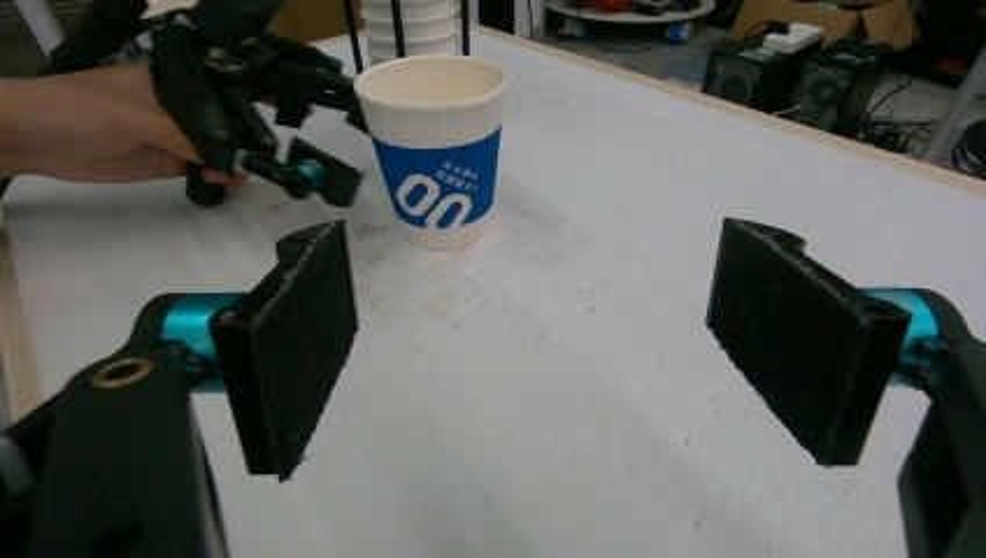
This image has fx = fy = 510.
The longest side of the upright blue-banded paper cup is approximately 4 inches.
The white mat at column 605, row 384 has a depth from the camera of 9 inches.
